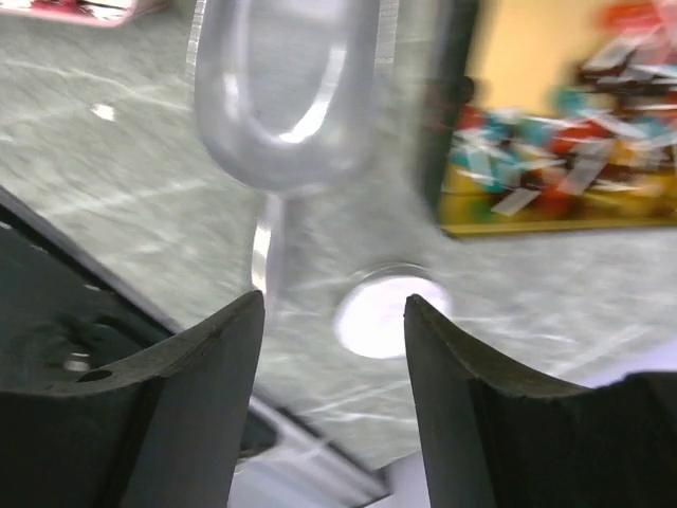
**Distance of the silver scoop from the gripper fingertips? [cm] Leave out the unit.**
11.9

